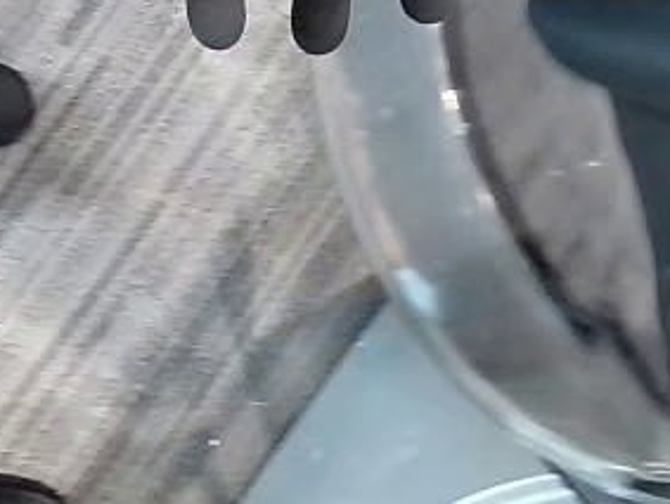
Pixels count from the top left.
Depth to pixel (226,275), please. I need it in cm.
63.2 cm
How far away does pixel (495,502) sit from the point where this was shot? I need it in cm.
43.9 cm
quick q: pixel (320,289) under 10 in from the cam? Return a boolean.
False
